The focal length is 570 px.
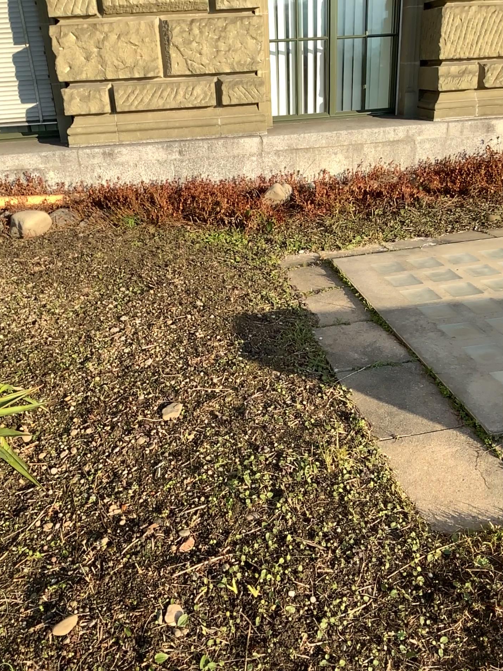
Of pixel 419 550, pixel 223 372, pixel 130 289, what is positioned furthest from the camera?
pixel 130 289

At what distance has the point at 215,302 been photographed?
3.38 meters

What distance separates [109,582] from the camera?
1.57m

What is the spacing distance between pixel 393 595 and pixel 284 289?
228cm

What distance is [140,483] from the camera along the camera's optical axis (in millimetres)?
1943

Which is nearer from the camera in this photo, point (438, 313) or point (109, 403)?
point (109, 403)

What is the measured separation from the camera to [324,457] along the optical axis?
2050 mm

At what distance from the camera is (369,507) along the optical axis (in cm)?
183

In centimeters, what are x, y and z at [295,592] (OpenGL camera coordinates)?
(12, -70, -154)

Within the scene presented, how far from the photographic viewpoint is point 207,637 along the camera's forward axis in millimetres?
1421

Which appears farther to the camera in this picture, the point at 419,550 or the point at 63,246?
the point at 63,246

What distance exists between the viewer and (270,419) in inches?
89.7

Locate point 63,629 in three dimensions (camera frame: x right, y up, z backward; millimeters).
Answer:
(-480, -753, -1459)

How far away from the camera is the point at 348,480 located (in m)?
1.94

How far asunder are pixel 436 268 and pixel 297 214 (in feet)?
4.92

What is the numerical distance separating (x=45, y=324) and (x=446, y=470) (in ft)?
7.39

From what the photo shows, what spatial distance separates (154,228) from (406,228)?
2.11 m

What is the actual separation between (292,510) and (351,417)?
1.97 feet

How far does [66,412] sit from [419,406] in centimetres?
147

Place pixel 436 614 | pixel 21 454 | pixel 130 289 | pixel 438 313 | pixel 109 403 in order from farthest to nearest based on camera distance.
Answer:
pixel 130 289 → pixel 438 313 → pixel 109 403 → pixel 21 454 → pixel 436 614

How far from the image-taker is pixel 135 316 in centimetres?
322

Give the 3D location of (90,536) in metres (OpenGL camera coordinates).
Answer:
(-0.49, -0.61, -1.74)

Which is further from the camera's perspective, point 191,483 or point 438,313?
point 438,313
